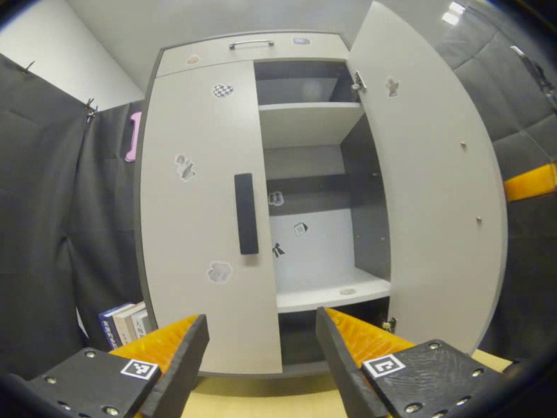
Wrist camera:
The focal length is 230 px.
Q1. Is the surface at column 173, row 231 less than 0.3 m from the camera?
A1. nope

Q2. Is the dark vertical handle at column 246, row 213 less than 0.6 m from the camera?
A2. yep

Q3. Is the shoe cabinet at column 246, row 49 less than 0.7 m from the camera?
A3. yep

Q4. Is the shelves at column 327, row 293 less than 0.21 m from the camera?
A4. nope

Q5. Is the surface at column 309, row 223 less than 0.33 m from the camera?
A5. nope

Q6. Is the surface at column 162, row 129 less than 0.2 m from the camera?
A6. nope

